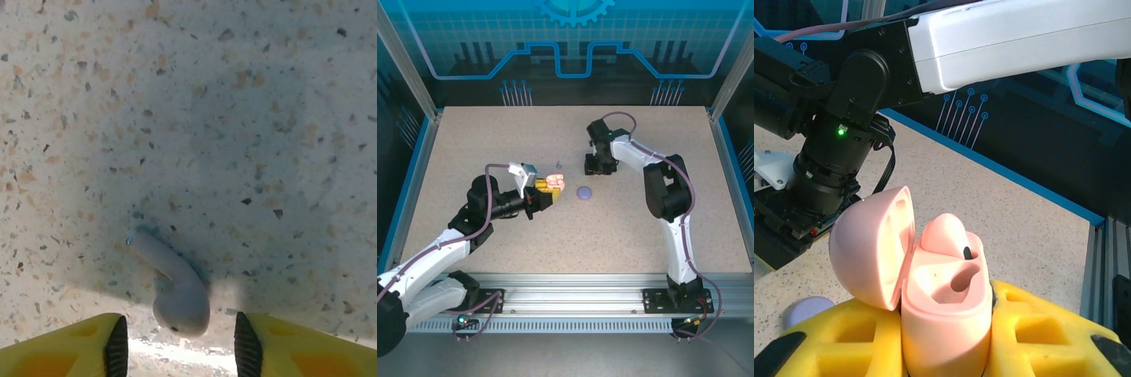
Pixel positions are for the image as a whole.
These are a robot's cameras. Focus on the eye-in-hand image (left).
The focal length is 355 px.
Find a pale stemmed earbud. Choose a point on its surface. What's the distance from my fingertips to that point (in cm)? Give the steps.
Where the fingertips would meet: at (181, 330), depth ~ 9.3 cm
Pale stemmed earbud: at (176, 296), depth ~ 9.6 cm
Forward = object depth - fingertip depth = 9.6 - 9.3 = 0.3 cm
Right of the fingertips ~ -0.1 cm
Down from the fingertips ~ -0.8 cm
Distance = sqrt(forward**2 + right**2 + down**2) = sqrt(0.3**2 + (-0.1)**2 + (-0.8)**2) = 0.9 cm
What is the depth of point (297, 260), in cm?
9.3
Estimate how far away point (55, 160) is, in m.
0.098
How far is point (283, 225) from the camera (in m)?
0.091
